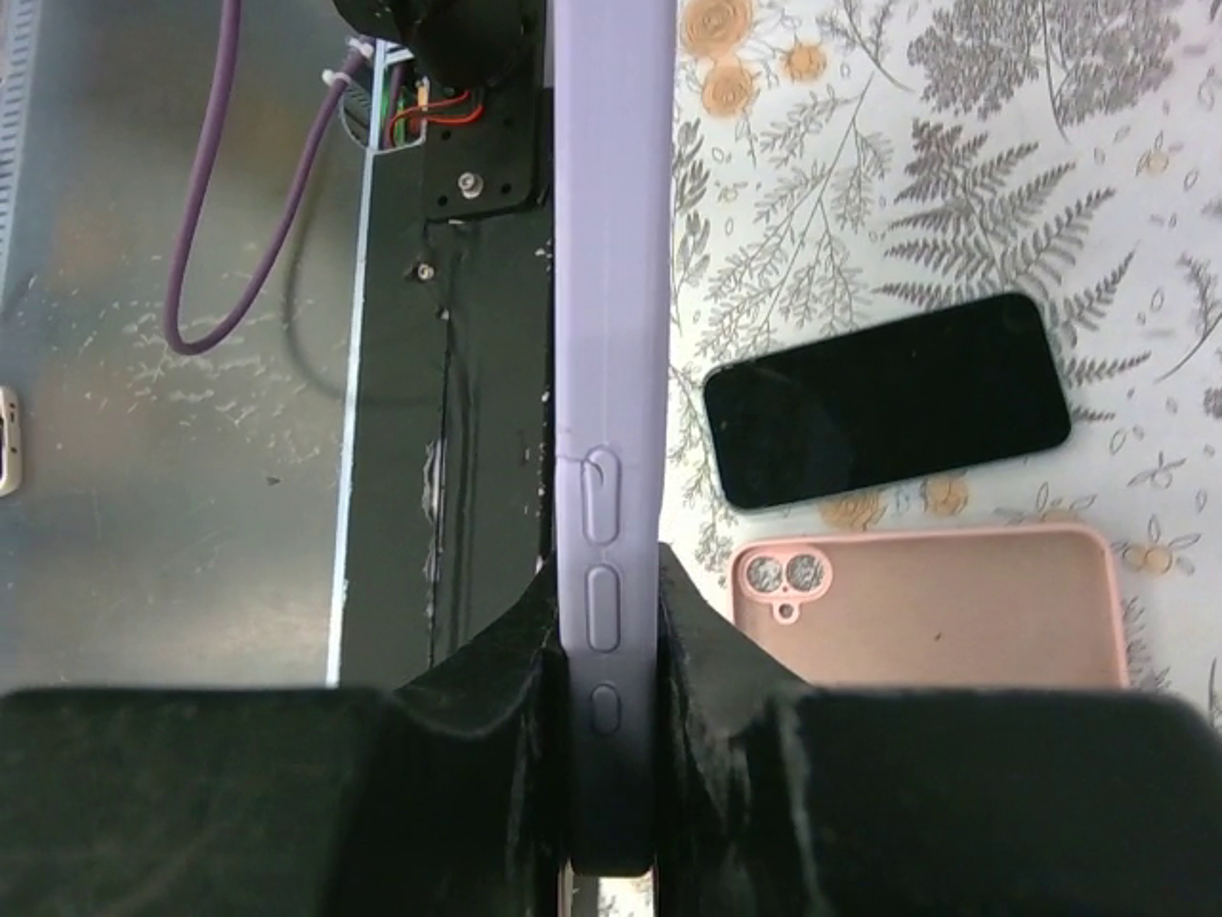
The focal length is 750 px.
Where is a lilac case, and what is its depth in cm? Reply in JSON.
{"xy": [613, 46], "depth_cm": 7.1}
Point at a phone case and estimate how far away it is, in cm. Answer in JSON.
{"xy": [961, 606], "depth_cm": 30.6}
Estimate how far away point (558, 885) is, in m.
0.089
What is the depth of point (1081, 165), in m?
0.316
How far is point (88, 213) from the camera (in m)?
0.541
